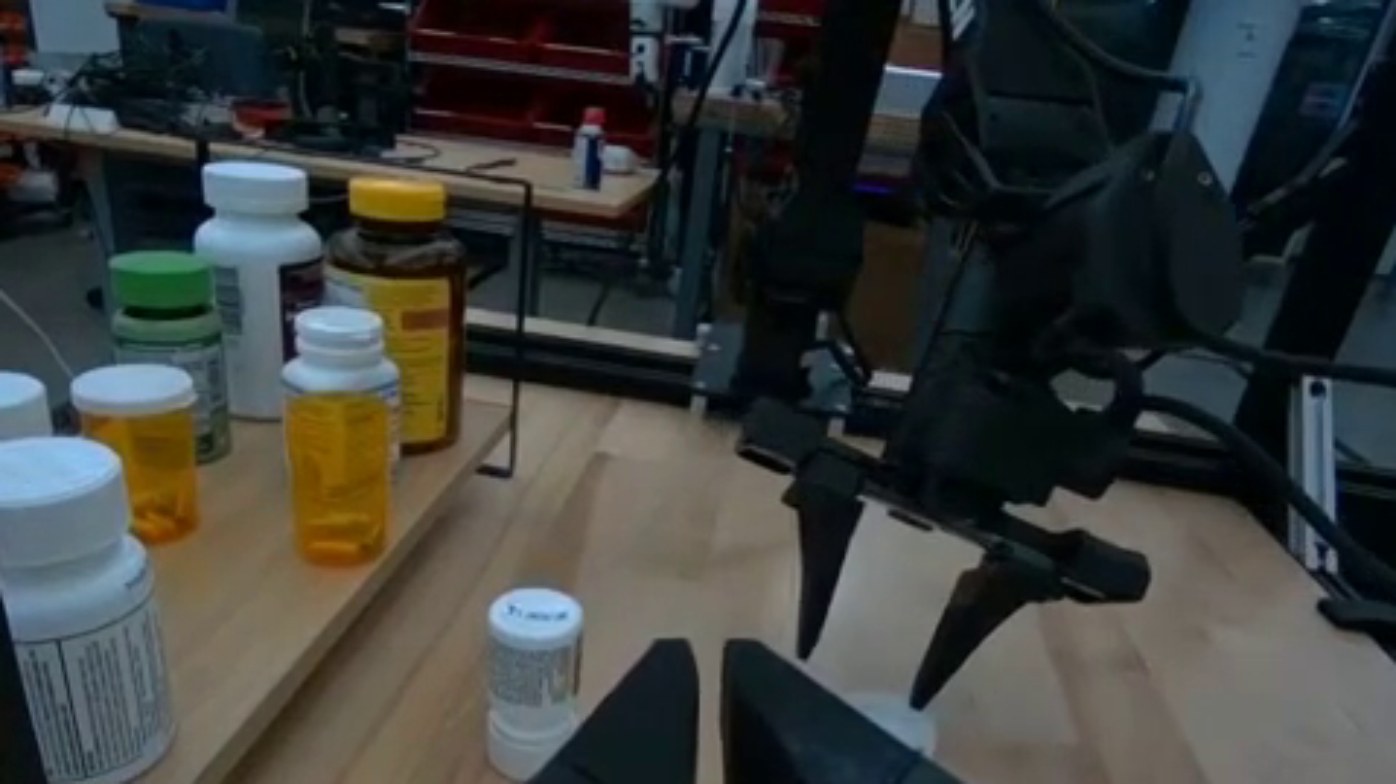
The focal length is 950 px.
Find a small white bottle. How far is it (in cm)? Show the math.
Location: (257, 243)
Endpoints: (259, 164), (259, 418)
Size in the image = 418 − 164 = 254 px
Real size ≈ 13.3 cm
Distance from the camera = focal length × real size / size in the image = 950 × 13.3 / 254 = 49.7 cm
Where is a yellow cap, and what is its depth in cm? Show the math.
Location: (386, 199)
Endpoints: (351, 199), (444, 199)
Size in the image = 444 − 351 = 93 px
Real size ≈ 4.5 cm
Distance from the camera = focal length × real size / size in the image = 950 × 4.5 / 93 = 46.0 cm
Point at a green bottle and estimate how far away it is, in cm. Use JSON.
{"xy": [167, 324], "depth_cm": 43.4}
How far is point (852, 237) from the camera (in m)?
0.66
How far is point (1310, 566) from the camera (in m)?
0.61
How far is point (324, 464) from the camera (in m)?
0.39
